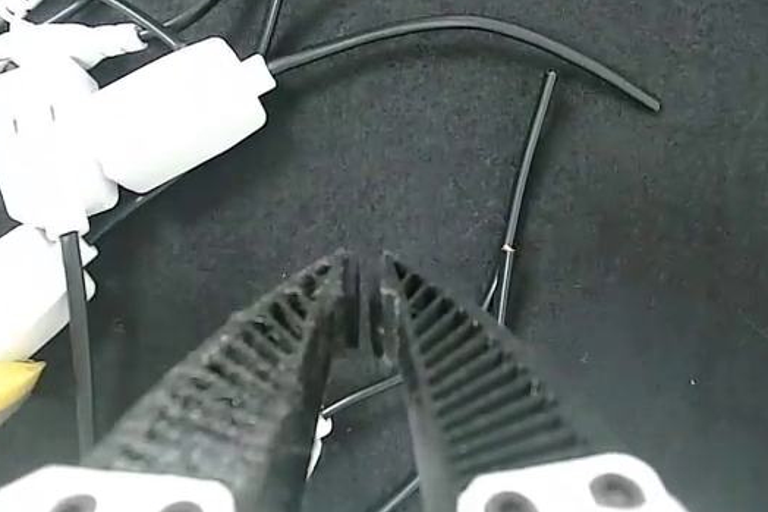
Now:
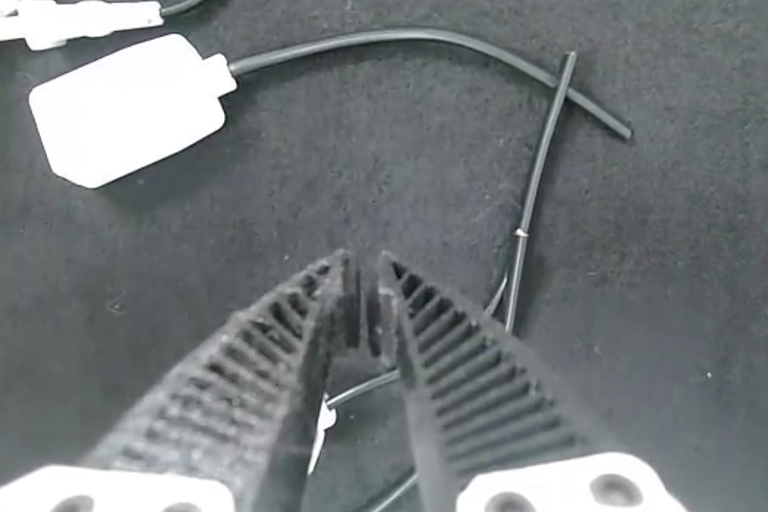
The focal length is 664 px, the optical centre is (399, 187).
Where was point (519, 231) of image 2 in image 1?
[506, 246]
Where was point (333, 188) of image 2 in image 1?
[328, 208]
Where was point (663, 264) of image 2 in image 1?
[645, 276]
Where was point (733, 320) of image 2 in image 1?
[714, 329]
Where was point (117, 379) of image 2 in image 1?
[123, 395]
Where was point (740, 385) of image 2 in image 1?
[723, 392]
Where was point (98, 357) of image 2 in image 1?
[104, 374]
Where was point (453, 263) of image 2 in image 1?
[444, 278]
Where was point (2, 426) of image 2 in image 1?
[11, 443]
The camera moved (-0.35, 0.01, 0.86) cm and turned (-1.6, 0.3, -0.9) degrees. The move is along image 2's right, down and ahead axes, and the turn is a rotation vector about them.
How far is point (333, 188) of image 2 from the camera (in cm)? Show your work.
Match in image 1: (328, 208)
Lens distortion: small
Without the rotation = (328, 208) rotated by (1.6, -0.3, 0.9) degrees = (324, 188)
Parallax in x = 324 - 333 = -9 px, too small to triangulate
Estimated depth ≈ 20.0 cm
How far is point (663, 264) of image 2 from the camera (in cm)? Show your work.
Match in image 1: (645, 276)
Lens distortion: small
Without the rotation = (645, 276) rotated by (1.6, -0.3, 0.9) degrees = (639, 261)
Parallax in x = 639 - 663 = -24 px
Pixels from centre = 639 - 399 = 240 px
Depth = (focal length · move right - pixels from centre · move ahead) / parallax = (664 · (-0.35) - 240 · 0.86) / (-24) = (-232.4 - 206.4) / (-24) = -438.8 / (-24) = 18.3 cm
